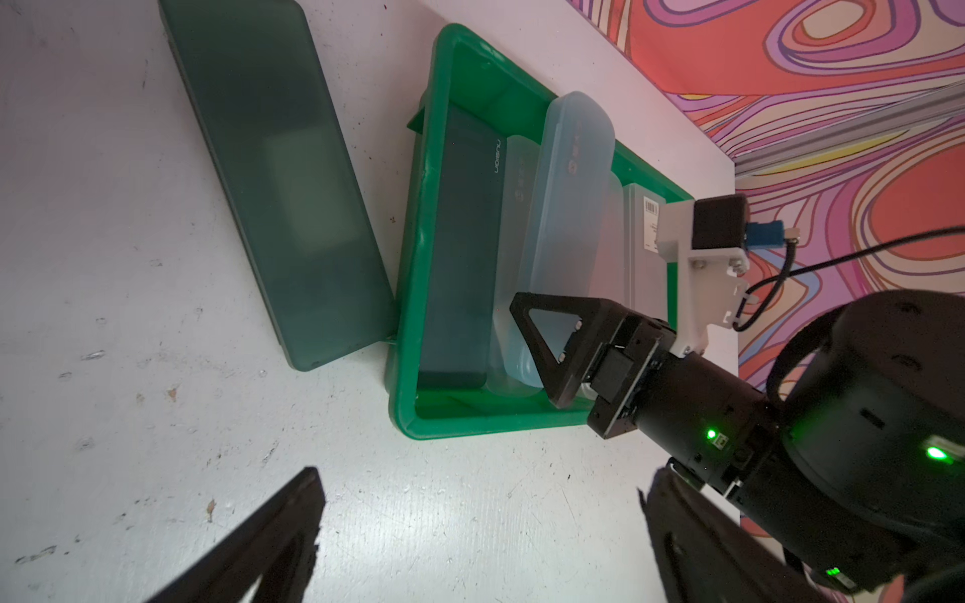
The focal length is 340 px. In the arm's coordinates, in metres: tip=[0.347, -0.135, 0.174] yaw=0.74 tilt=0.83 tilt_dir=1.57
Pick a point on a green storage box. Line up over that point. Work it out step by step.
Green storage box: at (477, 80)
Spot straight below the gripper: (339, 399)
Offset right in the image ≈ 0.075 m
Offset up in the image ≈ 0.214 m
Image right, in the arm's axes = (cos(yaw), sin(yaw)) = (cos(0.74), sin(0.74)) = (0.738, 0.674)
Image up, in the arm's axes = (-sin(yaw), cos(yaw)) = (-0.674, 0.738)
Move = offset right · image right + offset up · image up = 0.075 · (0.738, 0.674) + 0.214 · (-0.674, 0.738) = (-0.089, 0.208) m
New position = tip + move = (0.347, -0.135) + (-0.089, 0.208) = (0.258, 0.073) m
Length of the move = √((-0.089)² + 0.208²) = 0.226 m
Lined up before moving (within 0.02 m)? 0.226 ≥ 0.02, so no
